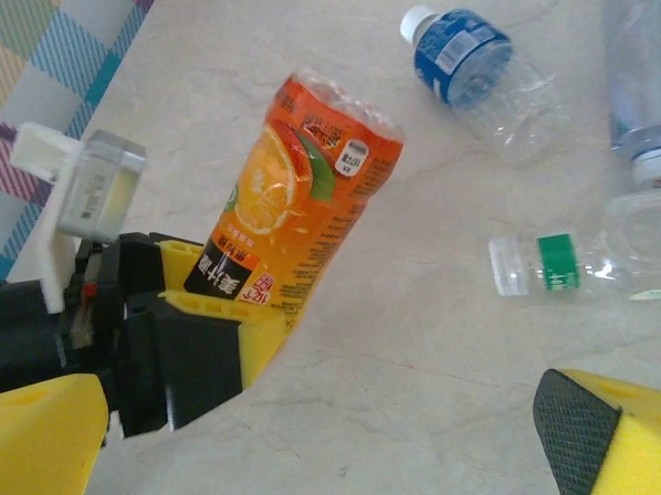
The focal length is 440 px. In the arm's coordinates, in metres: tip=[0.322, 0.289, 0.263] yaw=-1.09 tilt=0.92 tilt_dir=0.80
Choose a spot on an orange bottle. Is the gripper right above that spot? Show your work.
Orange bottle: pixel (308, 211)
Going straight down, the gripper lands at: (455, 407)
Offset right in the picture ≈ -0.032 m
Offset up in the picture ≈ 0.079 m
Picture right, in the arm's axes = (cos(yaw), sin(yaw)) = (cos(-1.09), sin(-1.09)) = (0.462, -0.887)
Picture up, in the arm's axes = (-sin(yaw), cos(yaw)) = (0.887, 0.462)
Move = offset right × picture right + offset up × picture up = -0.032 × (0.462, -0.887) + 0.079 × (0.887, 0.462) = (0.055, 0.065) m
Goal = tip + move = (0.322, 0.289) + (0.055, 0.065) = (0.377, 0.354) m
Distance to move = √(0.055² + 0.065²) = 0.085 m
Lined up (within 0.02 m)? 0.085 ≥ 0.02, so no
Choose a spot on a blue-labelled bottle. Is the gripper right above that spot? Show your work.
Blue-labelled bottle: pixel (475, 63)
Going straight down, the gripper lands at: (455, 407)
Offset right in the picture ≈ 0.052 m
Offset up in the picture ≈ 0.234 m
Picture right, in the arm's axes = (cos(yaw), sin(yaw)) = (cos(-1.09), sin(-1.09)) = (0.462, -0.887)
Picture up, in the arm's axes = (-sin(yaw), cos(yaw)) = (0.887, 0.462)
Move = offset right × picture right + offset up × picture up = 0.052 × (0.462, -0.887) + 0.234 × (0.887, 0.462) = (0.232, 0.062) m
Goal = tip + move = (0.322, 0.289) + (0.232, 0.062) = (0.554, 0.351) m
Distance to move = √(0.232² + 0.062²) = 0.240 m
Lined up (within 0.02 m)? 0.240 ≥ 0.02, so no
